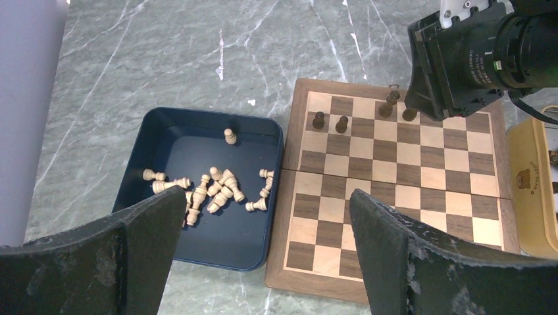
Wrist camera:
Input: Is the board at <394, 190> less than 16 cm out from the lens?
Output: Nope.
